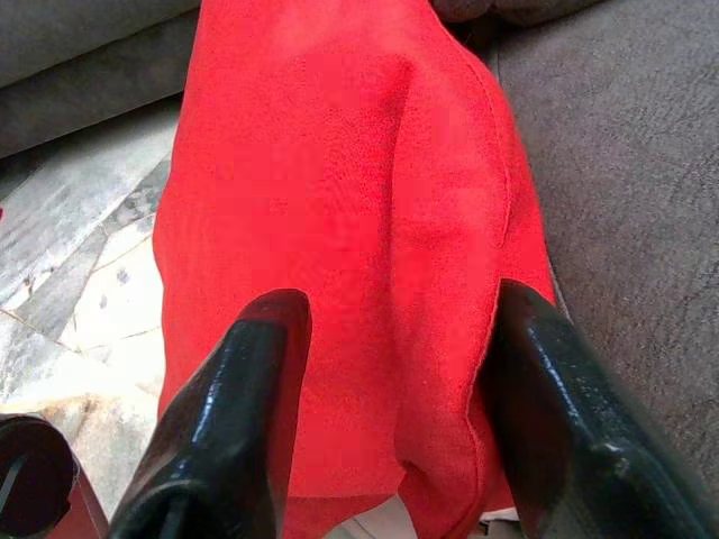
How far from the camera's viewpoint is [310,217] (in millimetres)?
157

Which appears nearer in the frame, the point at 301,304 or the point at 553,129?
the point at 301,304

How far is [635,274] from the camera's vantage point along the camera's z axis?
12.2cm

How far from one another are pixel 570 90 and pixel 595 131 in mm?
20

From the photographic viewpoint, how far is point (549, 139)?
151mm

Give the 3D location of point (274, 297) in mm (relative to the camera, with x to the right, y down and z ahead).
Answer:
(-16, 6, 86)

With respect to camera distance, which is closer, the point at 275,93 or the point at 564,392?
the point at 564,392

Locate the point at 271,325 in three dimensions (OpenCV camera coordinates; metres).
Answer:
(-0.014, 0.010, 0.074)

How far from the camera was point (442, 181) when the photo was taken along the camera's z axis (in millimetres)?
100

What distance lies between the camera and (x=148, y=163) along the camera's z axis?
884 millimetres

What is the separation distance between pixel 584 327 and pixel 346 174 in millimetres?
83

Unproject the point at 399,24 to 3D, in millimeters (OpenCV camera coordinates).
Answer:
(13, -73, 136)

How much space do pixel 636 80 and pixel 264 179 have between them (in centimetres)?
13.5

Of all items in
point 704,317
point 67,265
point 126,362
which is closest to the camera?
point 704,317

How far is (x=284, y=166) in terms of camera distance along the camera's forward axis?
0.560ft

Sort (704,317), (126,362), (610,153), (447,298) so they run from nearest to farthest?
(447,298)
(704,317)
(610,153)
(126,362)

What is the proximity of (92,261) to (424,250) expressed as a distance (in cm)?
83.8

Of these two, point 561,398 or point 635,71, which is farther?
point 635,71

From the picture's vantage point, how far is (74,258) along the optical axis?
2.626ft

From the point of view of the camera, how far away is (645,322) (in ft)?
0.382

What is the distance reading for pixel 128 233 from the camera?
799 mm

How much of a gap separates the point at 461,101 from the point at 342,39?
0.061 meters
